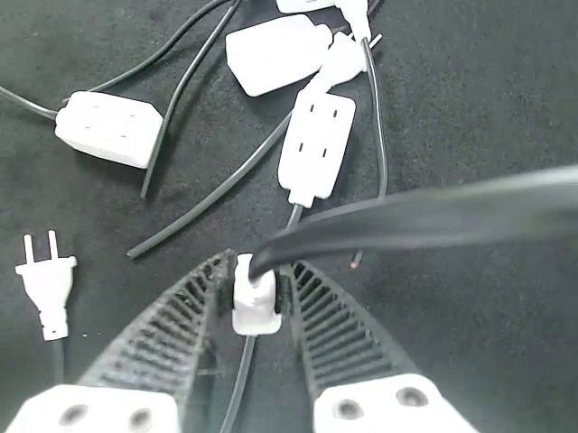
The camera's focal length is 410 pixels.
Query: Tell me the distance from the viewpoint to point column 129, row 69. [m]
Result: 0.238 m
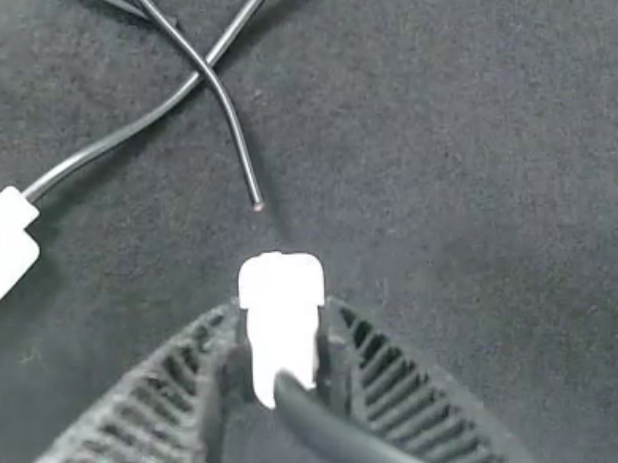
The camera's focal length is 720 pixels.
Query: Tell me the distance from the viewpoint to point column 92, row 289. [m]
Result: 0.216 m
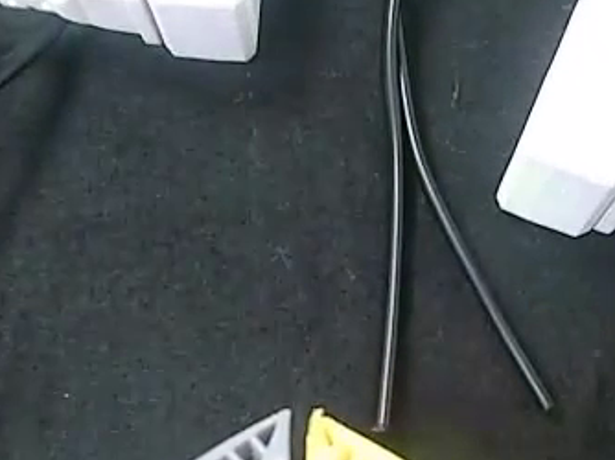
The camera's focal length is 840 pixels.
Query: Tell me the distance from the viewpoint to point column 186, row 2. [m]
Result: 0.179 m
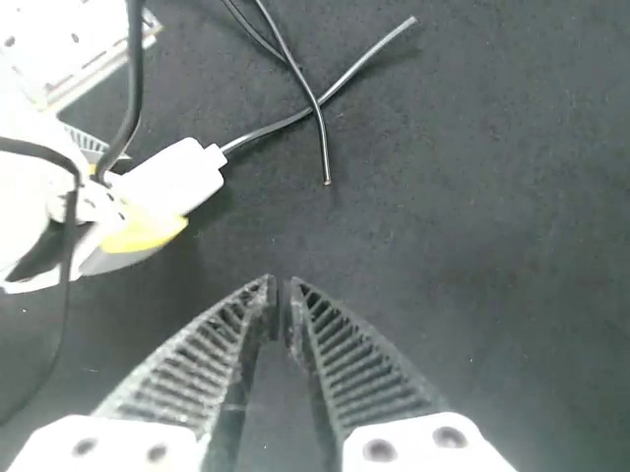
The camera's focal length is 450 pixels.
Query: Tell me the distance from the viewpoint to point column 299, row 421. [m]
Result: 0.235 m
